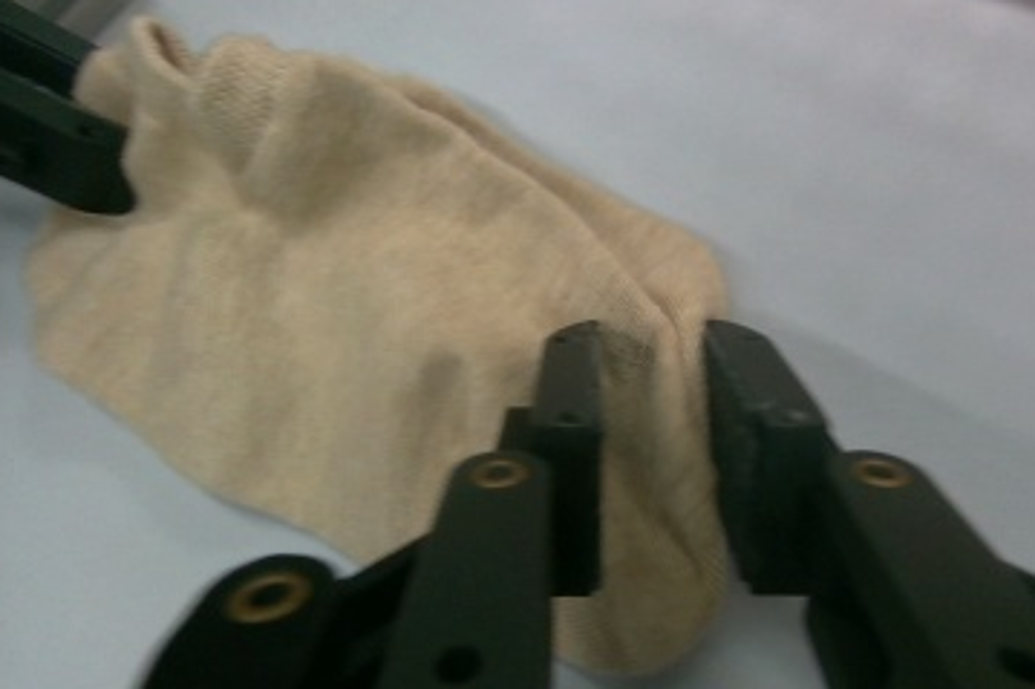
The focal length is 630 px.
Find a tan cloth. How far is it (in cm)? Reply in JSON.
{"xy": [304, 318], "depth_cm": 12.5}
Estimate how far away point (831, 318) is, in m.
0.12
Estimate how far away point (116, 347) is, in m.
0.13
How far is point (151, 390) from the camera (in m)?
0.12
